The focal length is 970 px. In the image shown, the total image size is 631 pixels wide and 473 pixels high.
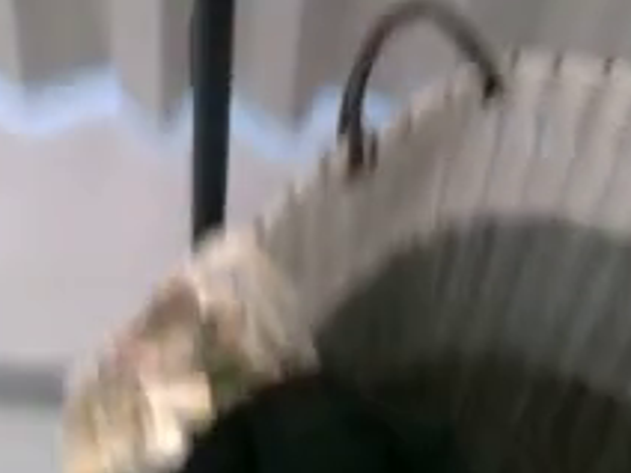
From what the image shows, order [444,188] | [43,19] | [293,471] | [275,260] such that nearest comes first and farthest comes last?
[293,471], [275,260], [444,188], [43,19]

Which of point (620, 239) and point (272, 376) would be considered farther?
point (620, 239)

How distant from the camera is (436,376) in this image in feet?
2.891

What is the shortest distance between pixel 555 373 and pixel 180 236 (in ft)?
1.550

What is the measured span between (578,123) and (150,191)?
2.005 ft

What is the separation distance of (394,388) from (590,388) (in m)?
0.172

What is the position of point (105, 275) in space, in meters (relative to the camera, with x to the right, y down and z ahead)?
(-0.239, 0.042, 1.081)

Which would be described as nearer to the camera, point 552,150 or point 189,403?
point 189,403

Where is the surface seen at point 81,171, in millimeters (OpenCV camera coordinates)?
(-295, -83, 1189)

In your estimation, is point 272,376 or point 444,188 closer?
point 272,376

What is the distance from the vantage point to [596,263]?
802 millimetres

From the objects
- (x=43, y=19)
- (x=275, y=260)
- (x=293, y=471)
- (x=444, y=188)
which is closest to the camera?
(x=293, y=471)

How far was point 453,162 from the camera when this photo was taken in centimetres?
70.3

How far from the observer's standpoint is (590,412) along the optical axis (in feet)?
2.869

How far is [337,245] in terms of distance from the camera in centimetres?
63.5

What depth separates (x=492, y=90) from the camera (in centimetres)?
67.1

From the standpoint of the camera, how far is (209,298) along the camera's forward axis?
0.454 metres

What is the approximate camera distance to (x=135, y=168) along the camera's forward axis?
1.206m

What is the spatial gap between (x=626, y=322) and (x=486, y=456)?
0.627 feet

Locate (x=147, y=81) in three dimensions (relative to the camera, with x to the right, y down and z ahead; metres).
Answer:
(-0.220, -0.203, 1.231)

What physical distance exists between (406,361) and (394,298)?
0.319 feet

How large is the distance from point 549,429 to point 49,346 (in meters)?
0.505

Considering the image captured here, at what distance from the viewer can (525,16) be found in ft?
4.039
